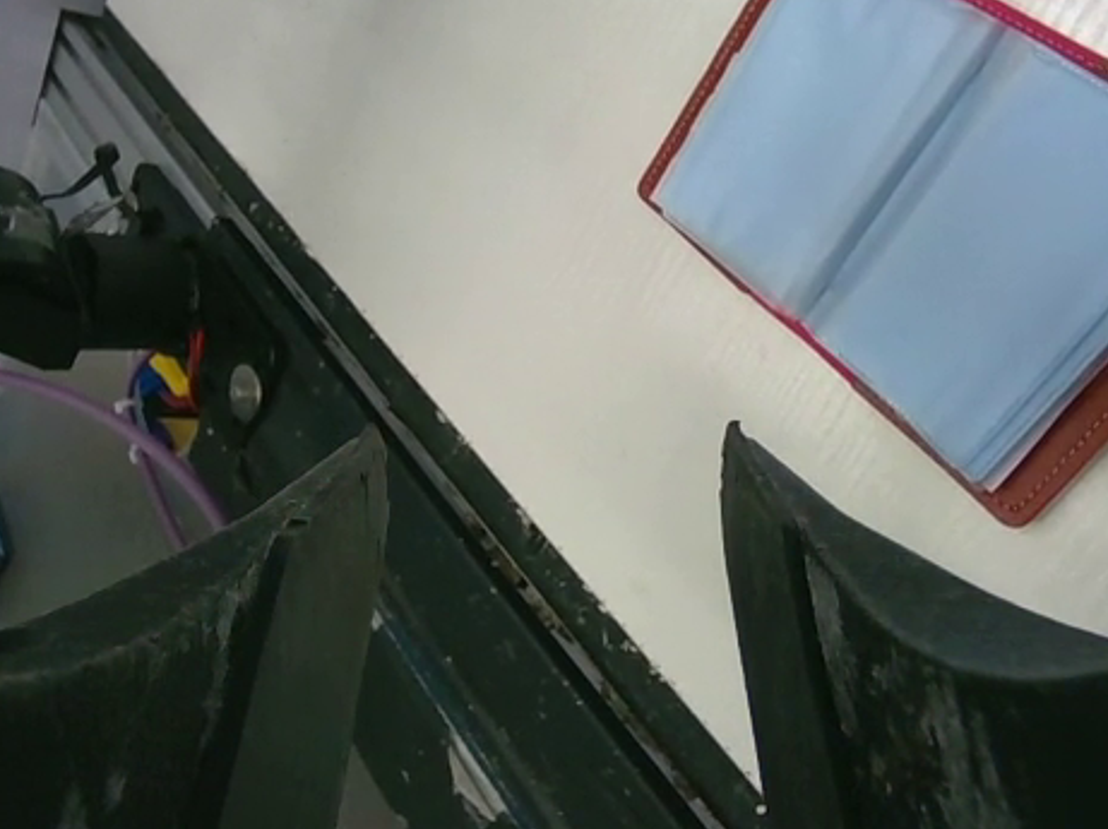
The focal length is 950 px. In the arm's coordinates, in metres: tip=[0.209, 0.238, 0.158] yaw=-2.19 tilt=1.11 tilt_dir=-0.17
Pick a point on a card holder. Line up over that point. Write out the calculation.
Card holder: pixel (986, 219)
Where the gripper would land: (904, 430)
Error right in the image: about 0.023 m
Error up in the image: about 0.053 m
Image right, in the arm's axes = (cos(yaw), sin(yaw)) = (cos(-2.19), sin(-2.19)) = (-0.580, -0.814)
Image up, in the arm's axes = (-sin(yaw), cos(yaw)) = (0.814, -0.580)
Move = error right * image right + error up * image up = 0.023 * (-0.580, -0.814) + 0.053 * (0.814, -0.580) = (0.030, -0.049) m
Target = tip + move = (0.209, 0.238) + (0.030, -0.049) = (0.239, 0.189) m
Length of the move = sqrt(0.030^2 + (-0.049)^2) = 0.057 m
Lined up already (within 0.02 m)? 0.057 >= 0.02, so no
